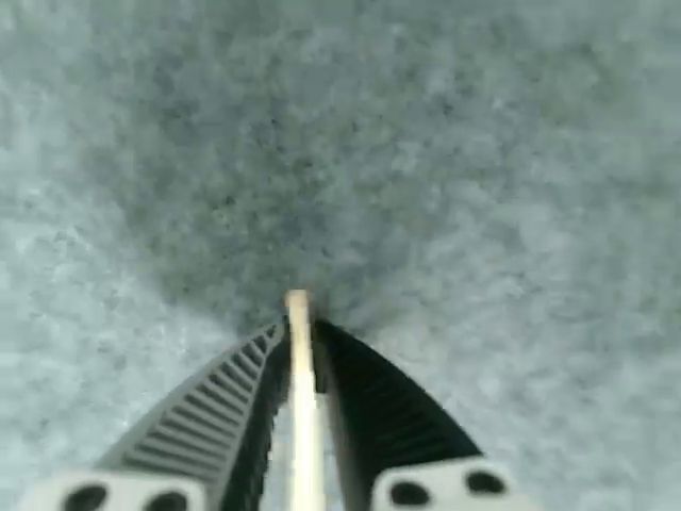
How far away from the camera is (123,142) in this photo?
127 millimetres

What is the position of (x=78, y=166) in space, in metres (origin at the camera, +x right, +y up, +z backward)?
(-0.069, 0.024, -0.129)

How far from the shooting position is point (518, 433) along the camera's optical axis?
15.2cm

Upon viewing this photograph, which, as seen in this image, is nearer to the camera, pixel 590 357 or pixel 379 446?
pixel 379 446

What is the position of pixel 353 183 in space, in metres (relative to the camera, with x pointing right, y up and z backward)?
(0.004, 0.020, -0.131)

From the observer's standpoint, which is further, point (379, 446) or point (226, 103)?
point (226, 103)

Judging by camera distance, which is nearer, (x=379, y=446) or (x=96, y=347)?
(x=379, y=446)

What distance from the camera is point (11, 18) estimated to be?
114mm

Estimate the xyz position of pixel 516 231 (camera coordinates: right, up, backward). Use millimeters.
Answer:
(49, 7, -131)

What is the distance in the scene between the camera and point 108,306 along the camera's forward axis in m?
0.14

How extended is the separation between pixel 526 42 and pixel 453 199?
0.135 feet

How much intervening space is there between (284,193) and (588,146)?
8.0 centimetres

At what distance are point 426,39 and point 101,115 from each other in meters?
0.08

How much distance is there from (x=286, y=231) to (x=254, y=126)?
0.098 feet

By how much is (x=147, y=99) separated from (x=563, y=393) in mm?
144

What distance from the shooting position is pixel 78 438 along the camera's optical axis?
0.523ft

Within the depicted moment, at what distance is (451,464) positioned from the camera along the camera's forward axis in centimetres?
7.5

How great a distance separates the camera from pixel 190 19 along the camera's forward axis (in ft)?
0.38

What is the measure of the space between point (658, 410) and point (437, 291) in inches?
3.08

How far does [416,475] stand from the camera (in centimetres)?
7.3

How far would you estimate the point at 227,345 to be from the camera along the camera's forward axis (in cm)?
15.0
